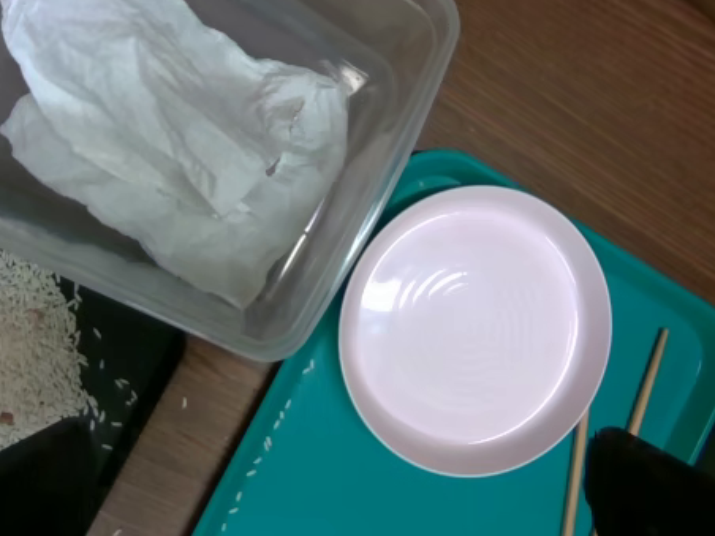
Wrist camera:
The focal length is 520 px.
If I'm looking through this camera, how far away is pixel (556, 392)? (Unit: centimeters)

Approx. 36.2 cm

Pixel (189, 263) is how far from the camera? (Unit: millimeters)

Approx. 289 mm

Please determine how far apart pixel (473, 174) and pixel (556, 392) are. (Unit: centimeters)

Approx. 16.3 cm

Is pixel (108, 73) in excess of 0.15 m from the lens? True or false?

True

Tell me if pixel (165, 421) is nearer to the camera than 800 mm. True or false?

True

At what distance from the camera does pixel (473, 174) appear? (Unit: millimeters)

Approx. 340 mm

